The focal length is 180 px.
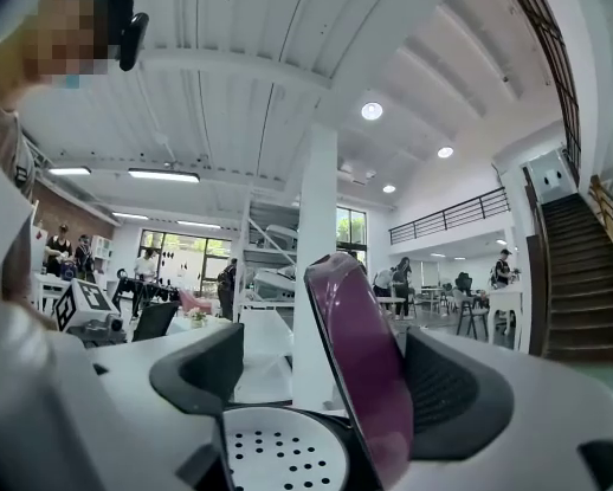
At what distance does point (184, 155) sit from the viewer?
2348mm

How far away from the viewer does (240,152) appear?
7.656 ft

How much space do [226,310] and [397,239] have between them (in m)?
7.085

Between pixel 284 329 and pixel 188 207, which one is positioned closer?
pixel 284 329

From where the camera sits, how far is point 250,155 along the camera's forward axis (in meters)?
2.422

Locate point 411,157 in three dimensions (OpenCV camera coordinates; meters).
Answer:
(4.156, -3.537, 6.002)

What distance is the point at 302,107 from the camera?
159.6 centimetres

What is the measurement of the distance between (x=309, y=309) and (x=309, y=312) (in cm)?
2.6

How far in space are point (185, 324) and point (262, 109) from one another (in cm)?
242.7

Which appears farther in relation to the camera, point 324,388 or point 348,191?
point 348,191

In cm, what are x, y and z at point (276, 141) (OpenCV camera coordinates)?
(-41.3, -135.4, 212.9)

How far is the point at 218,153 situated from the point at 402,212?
7.447 meters

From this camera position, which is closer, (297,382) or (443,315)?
(297,382)

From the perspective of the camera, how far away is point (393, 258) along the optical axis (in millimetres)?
7397

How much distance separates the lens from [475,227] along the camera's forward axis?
4.193 m

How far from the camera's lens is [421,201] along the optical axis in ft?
20.696

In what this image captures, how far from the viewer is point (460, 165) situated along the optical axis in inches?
185.61

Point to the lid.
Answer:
(360, 354)
